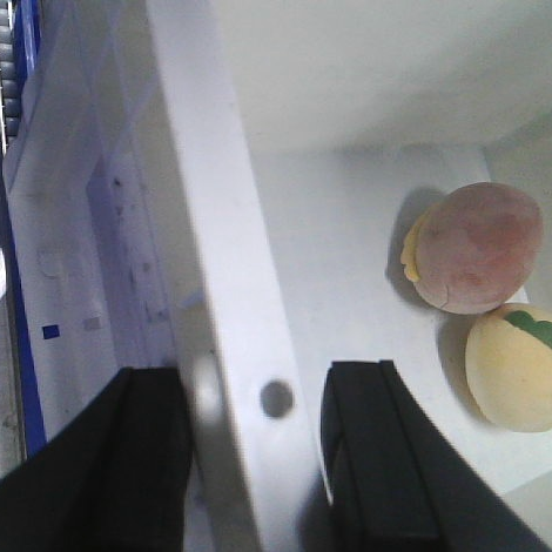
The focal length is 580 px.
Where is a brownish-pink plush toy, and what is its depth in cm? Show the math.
Location: (472, 247)
Edge pixels: (423, 298), (526, 195)
Span in the image = √((526 - 423)² + (298 - 195)²) = 146 px
Physical span ≈ 8.9 cm
Depth = focal length × physical span / span in the image = 580 × 8.9 / 146 = 35.4 cm
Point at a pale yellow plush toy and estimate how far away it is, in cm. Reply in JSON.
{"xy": [532, 369], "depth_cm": 33.0}
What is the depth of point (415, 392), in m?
0.376
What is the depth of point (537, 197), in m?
0.422
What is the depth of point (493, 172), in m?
0.452
